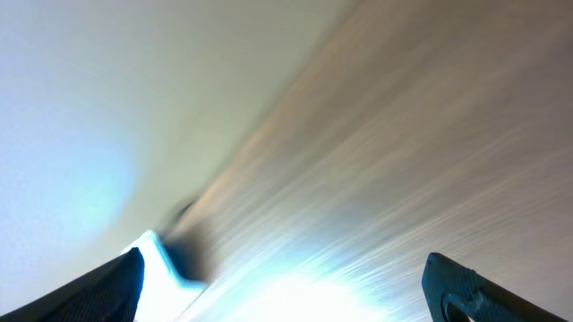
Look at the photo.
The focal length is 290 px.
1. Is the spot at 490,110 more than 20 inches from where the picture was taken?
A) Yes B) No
B)
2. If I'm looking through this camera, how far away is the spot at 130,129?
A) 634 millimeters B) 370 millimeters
B)
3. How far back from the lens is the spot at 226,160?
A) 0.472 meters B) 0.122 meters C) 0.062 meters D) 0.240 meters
A)
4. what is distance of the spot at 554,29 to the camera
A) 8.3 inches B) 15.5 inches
A)
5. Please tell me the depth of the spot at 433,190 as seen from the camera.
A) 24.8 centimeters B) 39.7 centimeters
A)
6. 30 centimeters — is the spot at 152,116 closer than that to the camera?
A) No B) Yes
A)
